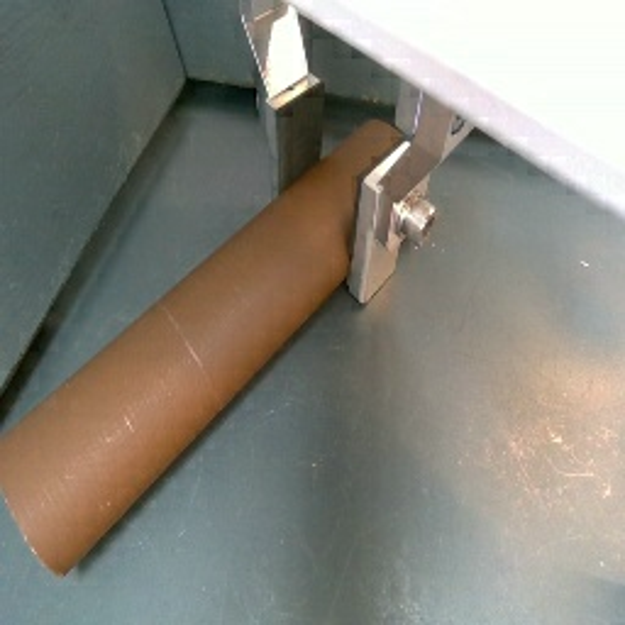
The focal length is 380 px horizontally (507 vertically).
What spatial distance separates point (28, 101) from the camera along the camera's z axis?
0.463 ft

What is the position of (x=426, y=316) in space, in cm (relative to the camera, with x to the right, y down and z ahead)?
(4.3, 0.0, 13.8)

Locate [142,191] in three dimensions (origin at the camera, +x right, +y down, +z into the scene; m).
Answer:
(-0.074, -0.042, 0.173)

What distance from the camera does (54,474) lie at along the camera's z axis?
102mm

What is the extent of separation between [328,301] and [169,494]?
7.2 cm

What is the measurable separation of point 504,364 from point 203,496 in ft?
0.333

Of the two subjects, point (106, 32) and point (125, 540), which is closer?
point (125, 540)

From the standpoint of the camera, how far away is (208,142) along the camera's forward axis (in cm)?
18.8

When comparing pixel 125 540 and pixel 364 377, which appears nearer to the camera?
pixel 125 540

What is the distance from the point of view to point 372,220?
0.124 m

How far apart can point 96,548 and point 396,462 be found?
0.289 ft

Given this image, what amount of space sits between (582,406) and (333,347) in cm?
8.0

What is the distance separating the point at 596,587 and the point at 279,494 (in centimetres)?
8.5

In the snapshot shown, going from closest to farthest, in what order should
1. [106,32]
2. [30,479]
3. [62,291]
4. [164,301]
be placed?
[30,479]
[164,301]
[62,291]
[106,32]

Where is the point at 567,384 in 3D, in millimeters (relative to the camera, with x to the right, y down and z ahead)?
(86, 17, 124)

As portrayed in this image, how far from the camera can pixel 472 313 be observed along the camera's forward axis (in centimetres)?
13.7

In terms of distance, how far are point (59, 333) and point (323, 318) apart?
97 mm

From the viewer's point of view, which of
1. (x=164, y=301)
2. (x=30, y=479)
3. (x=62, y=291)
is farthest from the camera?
(x=62, y=291)

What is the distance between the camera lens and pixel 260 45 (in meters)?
0.129

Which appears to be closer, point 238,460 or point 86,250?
point 238,460

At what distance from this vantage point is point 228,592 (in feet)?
0.330

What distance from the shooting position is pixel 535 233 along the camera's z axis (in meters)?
0.154

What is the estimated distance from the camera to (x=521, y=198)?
0.163m
